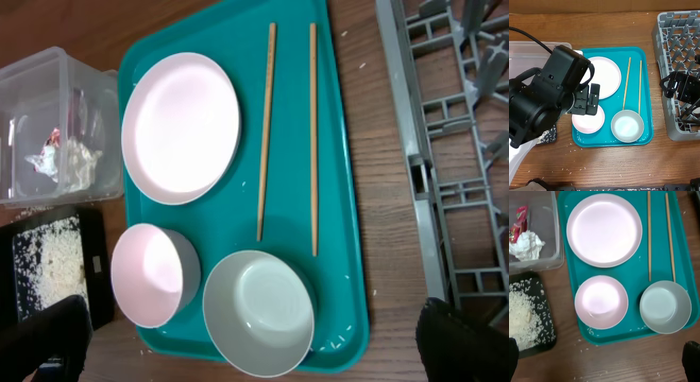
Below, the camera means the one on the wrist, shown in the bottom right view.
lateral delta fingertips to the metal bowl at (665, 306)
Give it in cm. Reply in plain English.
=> The lateral offset of the metal bowl at (665, 306) from the gripper fingertips is 16.0 cm to the right.
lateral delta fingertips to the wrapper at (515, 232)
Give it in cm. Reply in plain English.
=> The lateral offset of the wrapper at (515, 232) from the gripper fingertips is 19.4 cm to the left.
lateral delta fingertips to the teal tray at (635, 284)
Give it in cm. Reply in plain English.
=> The lateral offset of the teal tray at (635, 284) from the gripper fingertips is 8.6 cm to the right.
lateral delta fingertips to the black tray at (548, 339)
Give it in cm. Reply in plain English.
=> The lateral offset of the black tray at (548, 339) from the gripper fingertips is 12.9 cm to the left.
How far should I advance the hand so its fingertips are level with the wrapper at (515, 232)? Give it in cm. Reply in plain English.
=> Measured along the approach axis, the fingertips are short of the wrapper at (515, 232) by 33.1 cm.
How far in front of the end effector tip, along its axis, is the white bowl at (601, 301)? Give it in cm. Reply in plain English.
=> The gripper's remaining advance to be level with the white bowl at (601, 301) is 28.9 cm.
